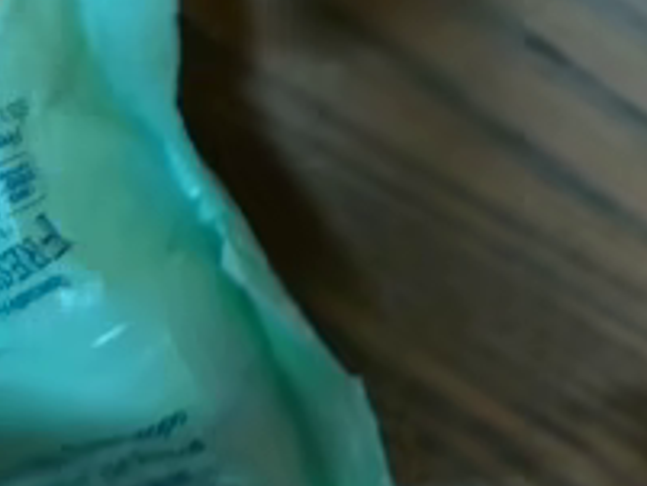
How far does the spot at (288,471) lie from the point of view of this shot? Give it in centimetres. Answer: approx. 9.9 centimetres
Please determine whether the spot at (619,133) is closer to the camera than the spot at (17,281). Answer: no
In this picture, how far from the camera is the spot at (136,249)? Give it in centimetres. Answer: approx. 9.2 centimetres
Kindly provide the distance between the spot at (136,249) and the spot at (339,8). Give it in centimetres. Answer: approx. 3.5 centimetres
What is the depth value of the spot at (17,329)? Give it in centimetres. Answer: approx. 9.2 centimetres
What's the distance to the spot at (339,8) from the camera position? Give it in centimetres. Answer: approx. 10.9 centimetres
Estimate the distance that separates the spot at (288,471) and the spot at (17,329). Give it in centimetres. Answer: approx. 2.8 centimetres
Find the depth of the spot at (43,345). Give it in centimetres. Answer: approx. 9.3 centimetres
